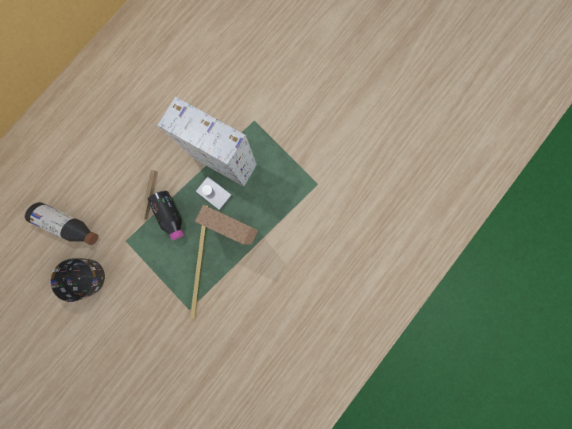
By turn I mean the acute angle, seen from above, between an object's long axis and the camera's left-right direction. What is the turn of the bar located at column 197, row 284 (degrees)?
84
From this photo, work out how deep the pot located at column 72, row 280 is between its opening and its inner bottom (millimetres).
47
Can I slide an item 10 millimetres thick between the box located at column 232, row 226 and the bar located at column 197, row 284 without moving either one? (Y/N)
Y
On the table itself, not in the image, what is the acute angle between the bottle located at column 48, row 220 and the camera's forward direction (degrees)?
65
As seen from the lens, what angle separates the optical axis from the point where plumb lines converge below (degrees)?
6
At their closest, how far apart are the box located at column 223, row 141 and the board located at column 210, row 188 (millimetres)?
23
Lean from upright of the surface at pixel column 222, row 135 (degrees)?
90
